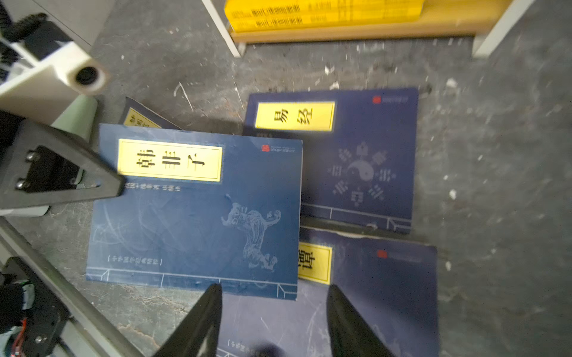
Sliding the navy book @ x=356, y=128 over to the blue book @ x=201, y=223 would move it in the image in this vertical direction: down.
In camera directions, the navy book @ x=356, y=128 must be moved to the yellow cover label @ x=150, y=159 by 196 mm left, 33 mm down and 29 mm back.
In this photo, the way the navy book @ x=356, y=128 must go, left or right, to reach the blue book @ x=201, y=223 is left.
